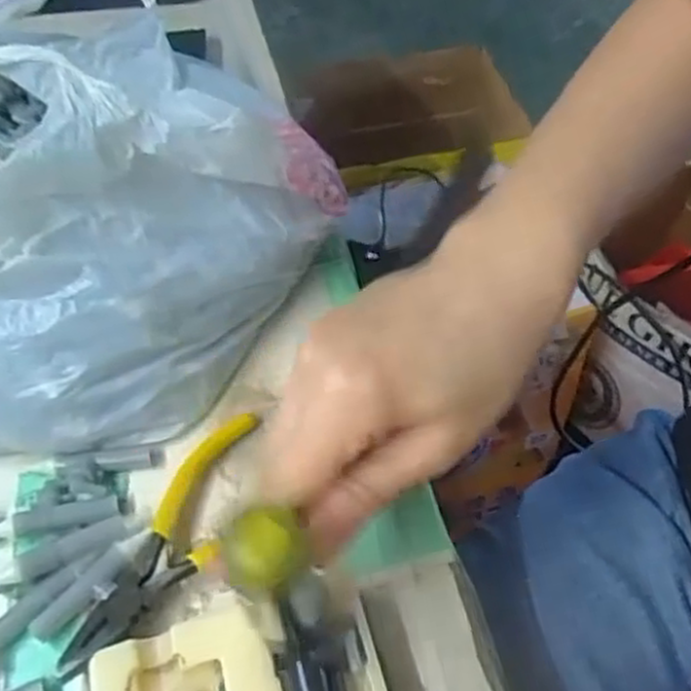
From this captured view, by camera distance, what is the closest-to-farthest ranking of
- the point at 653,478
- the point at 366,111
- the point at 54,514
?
the point at 54,514
the point at 653,478
the point at 366,111

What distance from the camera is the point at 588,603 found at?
1.068 ft

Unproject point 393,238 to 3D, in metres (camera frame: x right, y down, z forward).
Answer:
(0.052, -0.113, 0.777)

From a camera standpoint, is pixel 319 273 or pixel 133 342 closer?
pixel 133 342

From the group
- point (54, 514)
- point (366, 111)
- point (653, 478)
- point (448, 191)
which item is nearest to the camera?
point (54, 514)

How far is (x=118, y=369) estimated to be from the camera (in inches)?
12.35

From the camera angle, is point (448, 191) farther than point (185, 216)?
Yes

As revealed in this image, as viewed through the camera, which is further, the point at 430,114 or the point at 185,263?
the point at 430,114

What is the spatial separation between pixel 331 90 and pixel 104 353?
0.731 meters

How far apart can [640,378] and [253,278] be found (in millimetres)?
587

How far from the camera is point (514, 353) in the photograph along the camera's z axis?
0.242 meters

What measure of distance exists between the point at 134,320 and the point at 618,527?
0.231 metres

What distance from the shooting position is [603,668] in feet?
1.023

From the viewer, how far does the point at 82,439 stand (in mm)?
318

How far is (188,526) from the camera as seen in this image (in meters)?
0.310

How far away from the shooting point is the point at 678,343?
28.27 inches

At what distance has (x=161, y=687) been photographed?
10.37 inches

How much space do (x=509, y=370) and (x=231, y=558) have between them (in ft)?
0.330

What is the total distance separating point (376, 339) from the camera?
23.5 cm

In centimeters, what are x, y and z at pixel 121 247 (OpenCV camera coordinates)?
(-8.9, -4.1, 31.1)

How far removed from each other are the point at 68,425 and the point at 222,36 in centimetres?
31.2

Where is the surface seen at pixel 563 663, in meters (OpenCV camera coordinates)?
(0.090, 0.129, 0.315)
